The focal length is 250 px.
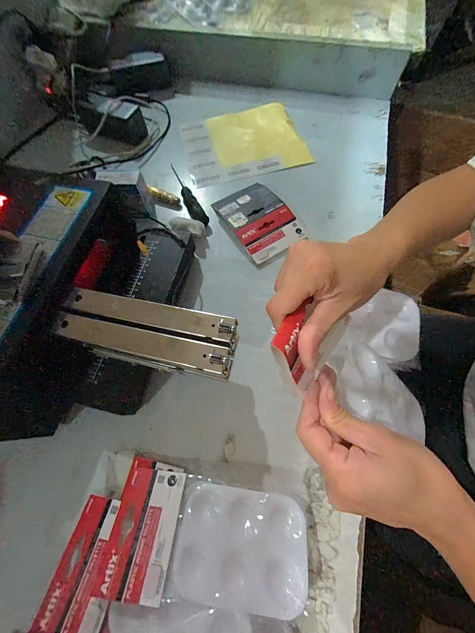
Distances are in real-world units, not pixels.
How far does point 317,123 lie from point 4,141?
0.641 metres

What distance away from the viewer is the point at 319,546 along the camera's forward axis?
261 mm

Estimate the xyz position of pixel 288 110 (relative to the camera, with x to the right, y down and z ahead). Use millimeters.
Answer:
(110, -445, 530)

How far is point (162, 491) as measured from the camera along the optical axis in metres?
0.268

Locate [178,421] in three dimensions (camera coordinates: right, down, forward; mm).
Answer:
(-75, 134, 313)

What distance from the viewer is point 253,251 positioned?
39.2 cm

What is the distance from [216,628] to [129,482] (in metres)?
0.148

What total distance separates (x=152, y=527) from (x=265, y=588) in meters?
0.119

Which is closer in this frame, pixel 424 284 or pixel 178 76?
pixel 424 284

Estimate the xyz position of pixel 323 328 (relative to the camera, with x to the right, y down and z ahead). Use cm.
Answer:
(6.2, 0.8, 17.8)

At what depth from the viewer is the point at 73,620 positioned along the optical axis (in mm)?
215

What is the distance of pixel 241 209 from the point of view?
0.414 metres

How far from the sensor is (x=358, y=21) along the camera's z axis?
0.539m

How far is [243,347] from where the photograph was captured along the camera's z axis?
34.3cm

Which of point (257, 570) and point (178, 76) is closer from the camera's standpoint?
point (257, 570)

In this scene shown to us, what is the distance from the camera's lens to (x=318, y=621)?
24.0cm

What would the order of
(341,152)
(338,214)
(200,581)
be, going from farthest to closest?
(341,152) > (338,214) > (200,581)

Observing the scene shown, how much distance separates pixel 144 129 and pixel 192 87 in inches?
7.58

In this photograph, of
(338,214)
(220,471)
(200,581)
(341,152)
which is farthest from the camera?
(341,152)

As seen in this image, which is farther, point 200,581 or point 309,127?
point 309,127

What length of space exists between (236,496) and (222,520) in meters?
0.025

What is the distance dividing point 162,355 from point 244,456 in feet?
0.551

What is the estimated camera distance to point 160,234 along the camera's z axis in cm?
36.5
